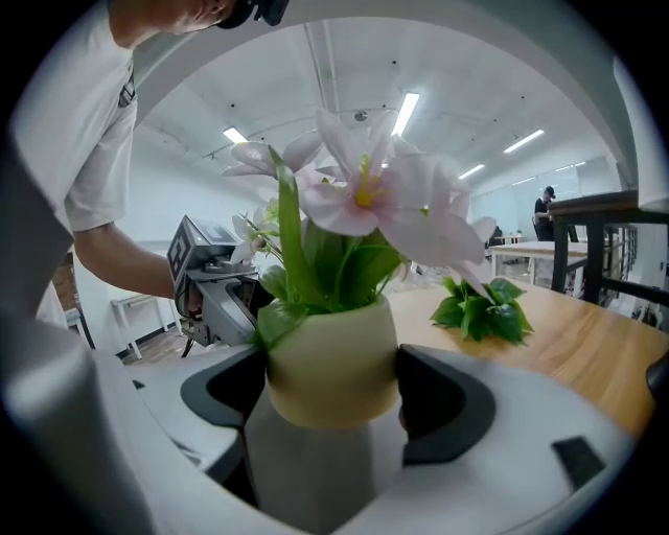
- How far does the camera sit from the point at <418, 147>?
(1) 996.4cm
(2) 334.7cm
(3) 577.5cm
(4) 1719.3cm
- (2)
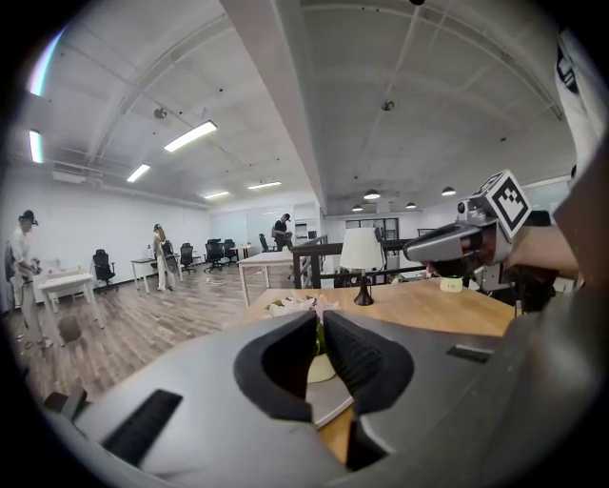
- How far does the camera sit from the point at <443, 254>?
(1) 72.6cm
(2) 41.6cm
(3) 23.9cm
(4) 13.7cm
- (4)
